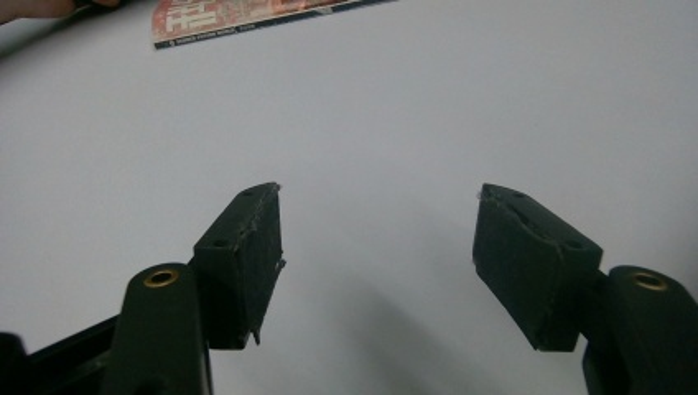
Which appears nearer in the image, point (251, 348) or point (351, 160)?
point (251, 348)

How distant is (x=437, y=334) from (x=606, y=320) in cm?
7.3

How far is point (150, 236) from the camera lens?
0.550 ft

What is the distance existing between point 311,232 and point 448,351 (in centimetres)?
7.3

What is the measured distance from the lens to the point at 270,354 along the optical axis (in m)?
0.129

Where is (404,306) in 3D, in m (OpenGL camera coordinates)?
(0.021, -0.042, -0.136)

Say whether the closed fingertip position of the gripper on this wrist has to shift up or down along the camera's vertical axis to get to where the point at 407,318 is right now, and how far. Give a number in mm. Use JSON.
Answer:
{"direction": "down", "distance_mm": 38}

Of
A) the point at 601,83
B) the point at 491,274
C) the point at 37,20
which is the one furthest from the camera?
the point at 37,20

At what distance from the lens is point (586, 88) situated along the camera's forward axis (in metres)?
0.204

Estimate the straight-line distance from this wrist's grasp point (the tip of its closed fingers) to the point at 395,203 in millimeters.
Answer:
56

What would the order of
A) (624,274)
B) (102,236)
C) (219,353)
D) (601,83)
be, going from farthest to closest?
(601,83) > (102,236) > (219,353) > (624,274)

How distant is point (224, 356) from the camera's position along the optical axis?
13.0 cm

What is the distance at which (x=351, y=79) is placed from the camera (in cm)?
23.0

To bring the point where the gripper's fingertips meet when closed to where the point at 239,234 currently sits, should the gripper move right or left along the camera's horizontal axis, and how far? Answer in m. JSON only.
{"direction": "left", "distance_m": 0.031}

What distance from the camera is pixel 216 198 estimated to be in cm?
17.9

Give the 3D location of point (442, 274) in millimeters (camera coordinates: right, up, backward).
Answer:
(37, -31, -142)

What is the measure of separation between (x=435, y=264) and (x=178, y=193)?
0.132 m

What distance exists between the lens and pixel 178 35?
11.30 inches

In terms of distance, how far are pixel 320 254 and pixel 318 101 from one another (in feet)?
0.351

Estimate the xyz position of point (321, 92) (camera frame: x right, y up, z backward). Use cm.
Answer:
(-1.7, 6.6, -22.5)

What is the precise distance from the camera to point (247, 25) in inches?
11.34

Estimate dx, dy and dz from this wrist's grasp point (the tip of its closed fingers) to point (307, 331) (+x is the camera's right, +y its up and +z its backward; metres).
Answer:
(-0.024, -0.044, -0.021)

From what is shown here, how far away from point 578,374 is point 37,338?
0.201m

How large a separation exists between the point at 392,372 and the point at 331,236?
6.1cm

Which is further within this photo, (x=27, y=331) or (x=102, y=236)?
(x=102, y=236)

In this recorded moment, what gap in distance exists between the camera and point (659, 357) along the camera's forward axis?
4.9 cm

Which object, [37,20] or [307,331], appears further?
[37,20]
